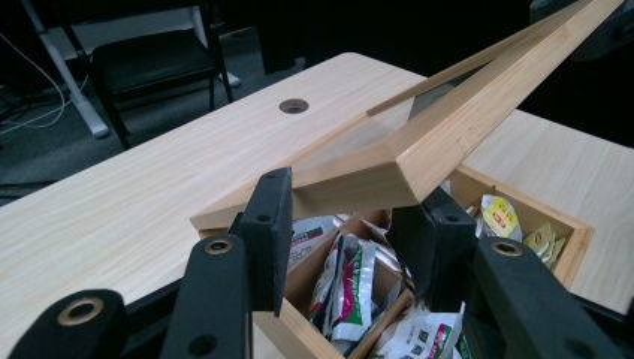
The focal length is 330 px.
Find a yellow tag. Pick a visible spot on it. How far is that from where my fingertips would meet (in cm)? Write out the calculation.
Where the fingertips would meet: pixel (344, 201), depth ≈ 11.4 cm
Yellow tag: pixel (498, 214), depth ≈ 27.0 cm
Forward = object depth - fingertip depth = 27.0 - 11.4 = 15.6 cm
Right of the fingertips ≈ 14.2 cm
Down from the fingertips ≈ 2.2 cm
Total distance = √(forward² + right² + down²) = √(15.6² + 14.2² + 2.2²) = 21.2 cm
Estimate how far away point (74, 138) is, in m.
1.535
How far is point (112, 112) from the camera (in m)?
1.118
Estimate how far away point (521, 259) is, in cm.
6.4
